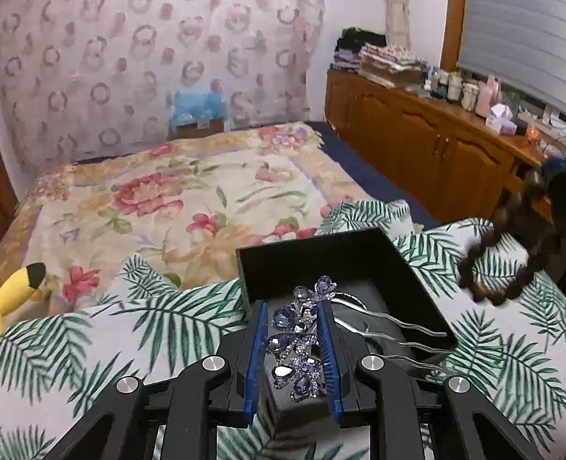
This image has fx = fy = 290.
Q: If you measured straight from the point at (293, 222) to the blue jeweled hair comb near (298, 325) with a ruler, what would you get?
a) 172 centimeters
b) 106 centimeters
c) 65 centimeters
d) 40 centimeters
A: c)
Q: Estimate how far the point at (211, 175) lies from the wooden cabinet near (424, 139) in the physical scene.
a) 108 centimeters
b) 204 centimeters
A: a)
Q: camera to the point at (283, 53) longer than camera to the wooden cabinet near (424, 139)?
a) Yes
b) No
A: a)
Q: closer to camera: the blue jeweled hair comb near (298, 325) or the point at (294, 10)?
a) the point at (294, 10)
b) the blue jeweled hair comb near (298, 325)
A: b)
